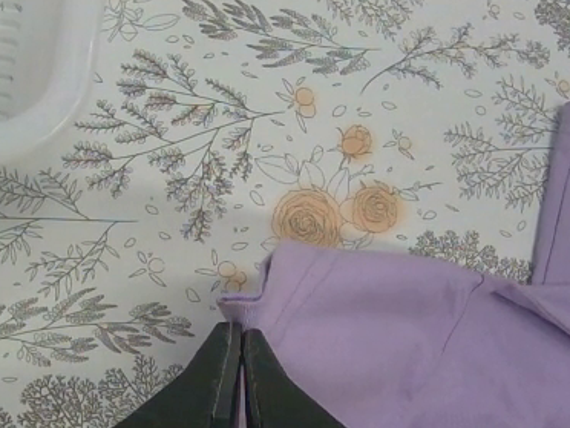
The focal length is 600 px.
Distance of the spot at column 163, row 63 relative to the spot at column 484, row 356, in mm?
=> About 239 millimeters.
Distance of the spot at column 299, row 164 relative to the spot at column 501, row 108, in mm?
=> About 134 millimeters.
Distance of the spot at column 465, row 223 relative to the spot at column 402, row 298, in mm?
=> About 65 millimeters.
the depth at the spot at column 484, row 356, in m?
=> About 0.337 meters.
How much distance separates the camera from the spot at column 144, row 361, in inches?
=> About 11.6 inches.
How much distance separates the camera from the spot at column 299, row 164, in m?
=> About 0.336 meters.
